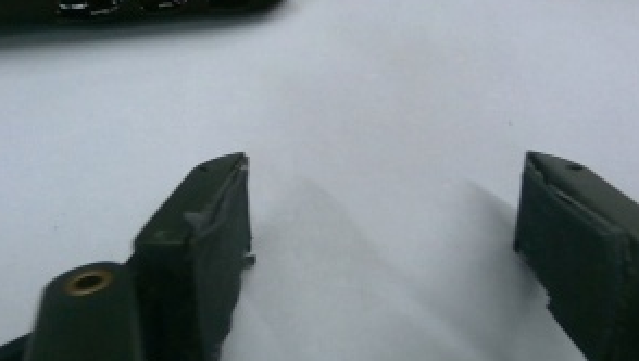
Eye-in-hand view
What is the true 3D distance from the point at (233, 48) to the point at (16, 185)? Roughly is fine. Measured point to point, the point at (233, 48) and the point at (16, 185) are 7 centimetres apart.
How far does the camera sit from the point at (29, 59)? Roughly is fine. From the lens, the point at (29, 59) is about 14 centimetres away.
What distance separates the point at (177, 109) from the camera? Roughly is fine. The depth of the point at (177, 109) is 13 centimetres.
Find the distance between the point at (177, 109) and the point at (544, 283). Roughly is fine. A straight line from the point at (177, 109) to the point at (544, 283) would be 10 centimetres long.
I'm wondering how far the point at (372, 329) is from the point at (29, 59). Roughly is fine. The 3D distance between the point at (29, 59) and the point at (372, 329) comes to 12 centimetres.
The point at (544, 283) or the point at (16, 185): which one is farther away from the camera? Comparing how far the point at (544, 283) and the point at (16, 185) are from the camera, the farther is the point at (16, 185).
What's the depth of the point at (635, 66) in this frame? Roughly is fine. The distance between the lens and the point at (635, 66) is 13 centimetres.
How far away from the viewer does the point at (233, 48) sit? Roughly is fine. From the viewpoint of this photo, the point at (233, 48) is 14 centimetres away.
